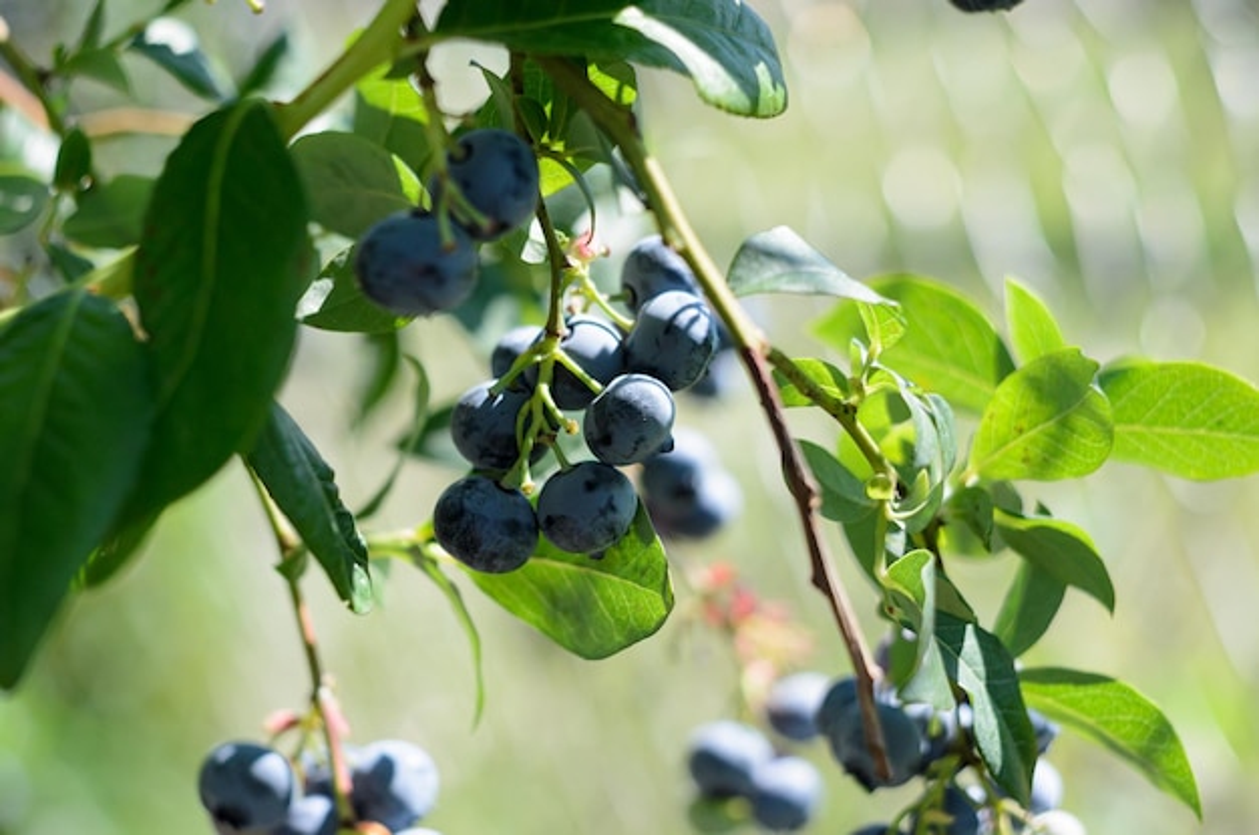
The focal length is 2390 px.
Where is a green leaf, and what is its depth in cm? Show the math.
Pixel: (220, 294)
Endpoints: (188, 491), (248, 101)
Size in pixels = √((248 - 188)² + (491 - 101)²) = 395 px
Physical size ≈ 4.5 cm
Distance = focal length × physical size / size in pixels = 2390 × 4.5 / 395 = 27.2 cm
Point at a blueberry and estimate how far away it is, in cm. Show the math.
Pixel: (415, 264)
Endpoints: (354, 254), (475, 274)
Size in pixels = √((475 - 354)² + (274 - 254)²) = 123 px
Physical size ≈ 1.5 cm
Distance = focal length × physical size / size in pixels = 2390 × 1.5 / 123 = 29.1 cm
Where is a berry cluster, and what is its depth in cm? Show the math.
Pixel: (610, 427)
Endpoints: (469, 564), (702, 298)
Size in pixels = √((702 - 469)² + (564 - 298)²) = 354 px
Physical size ≈ 5.0 cm
Distance = focal length × physical size / size in pixels = 2390 × 5.0 / 354 = 33.8 cm
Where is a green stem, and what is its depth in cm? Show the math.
Pixel: (753, 365)
Endpoints: (572, 63), (885, 775)
Size in pixels = √((885 - 572)² + (775 - 63)²) = 778 px
Physical size ≈ 9.9 cm
Distance = focal length × physical size / size in pixels = 2390 × 9.9 / 778 = 30.4 cm
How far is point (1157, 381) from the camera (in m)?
0.378
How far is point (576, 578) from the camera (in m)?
0.364
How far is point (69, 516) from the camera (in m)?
0.261
